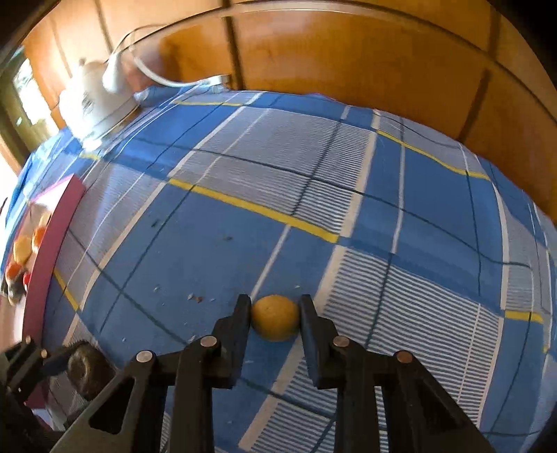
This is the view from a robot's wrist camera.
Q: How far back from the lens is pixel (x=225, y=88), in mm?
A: Its depth is about 300 millimeters.
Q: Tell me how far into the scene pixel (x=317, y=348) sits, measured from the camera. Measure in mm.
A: I'd say 77 millimeters.
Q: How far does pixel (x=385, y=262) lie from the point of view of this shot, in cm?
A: Estimated at 13.1 centimeters.
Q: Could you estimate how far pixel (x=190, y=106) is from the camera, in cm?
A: Roughly 26.9 centimeters.
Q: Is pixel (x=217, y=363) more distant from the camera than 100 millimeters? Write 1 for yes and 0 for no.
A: 0
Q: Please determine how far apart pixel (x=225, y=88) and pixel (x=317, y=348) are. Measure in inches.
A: It comes to 15.8 inches.
